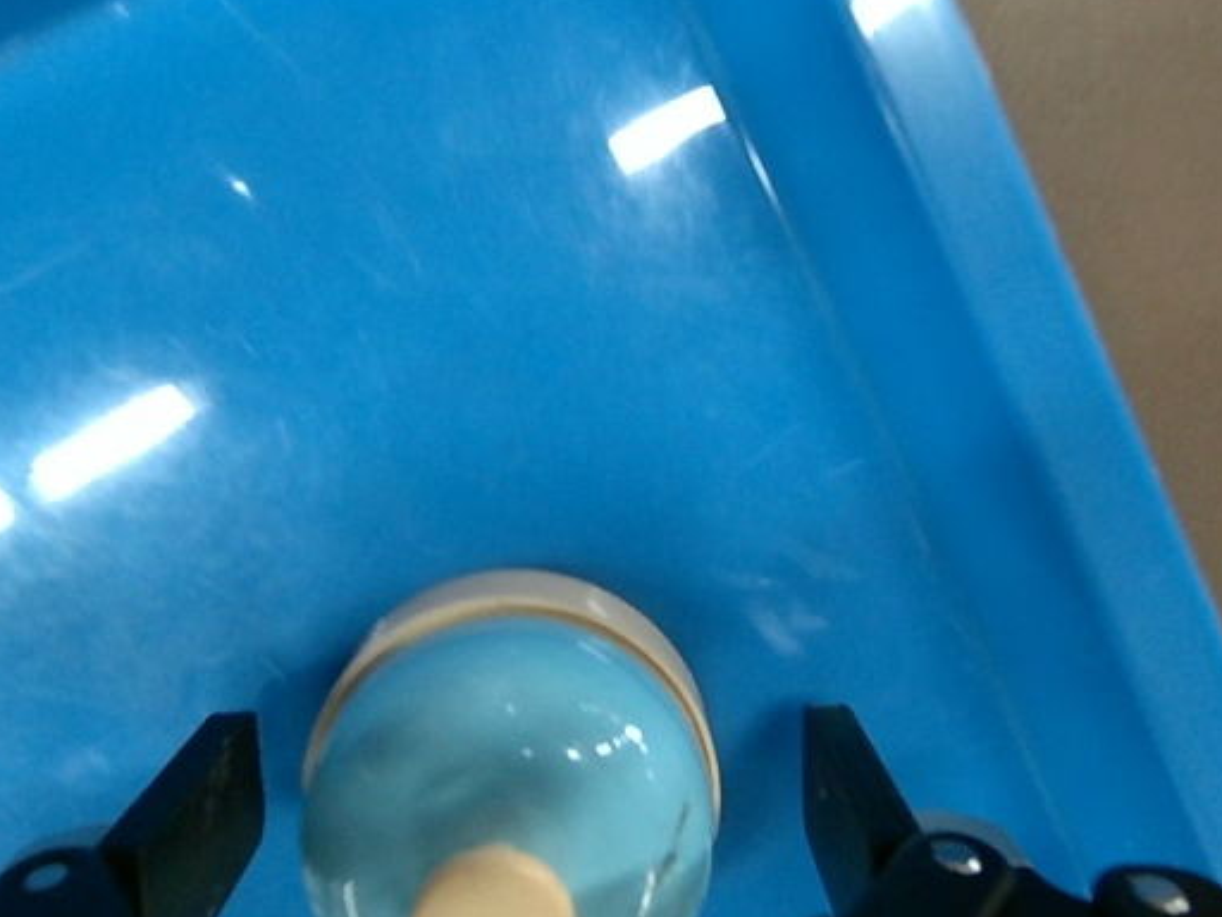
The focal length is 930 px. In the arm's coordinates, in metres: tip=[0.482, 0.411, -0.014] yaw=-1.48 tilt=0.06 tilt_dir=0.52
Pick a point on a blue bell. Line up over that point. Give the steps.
Blue bell: at (514, 758)
Going straight down, the gripper lands at: (531, 726)
Offset right in the picture ~ 0.001 m
Offset up in the picture ~ 0.016 m, ignoring height (the point only appears below the landing spot because of the viewpoint)
Picture right, in the arm's axes = (cos(yaw), sin(yaw)) = (cos(-1.48), sin(-1.48)) = (0.091, -0.996)
Picture up, in the arm's axes = (-sin(yaw), cos(yaw)) = (0.996, 0.091)
Move = offset right * picture right + offset up * picture up = 0.001 * (0.091, -0.996) + 0.016 * (0.996, 0.091) = (0.016, 0.000) m
Goal = tip + move = (0.482, 0.411) + (0.016, 0.000) = (0.498, 0.411) m
Length of the move = sqrt(0.016**2 + 0.000**2) = 0.016 m
Already lined up (within 0.02 m)? 0.016 < 0.02, so yes
